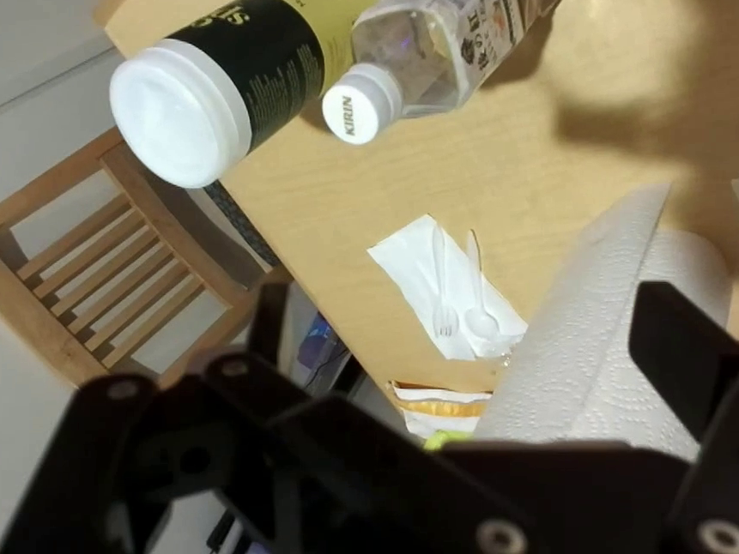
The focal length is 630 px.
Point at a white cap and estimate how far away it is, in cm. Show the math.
Pixel: (362, 100)
Endpoints: (330, 128), (393, 78)
Apparent size = sqrt((393 - 330)^2 + (128 - 78)^2) = 80 px
Real size: about 3.6 cm
Distance = focal length * real size / apparent size = 630 * 3.6 / 80 = 28.4 cm
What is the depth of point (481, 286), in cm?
61.1
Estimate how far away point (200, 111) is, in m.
0.34
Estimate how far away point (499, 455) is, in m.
0.09
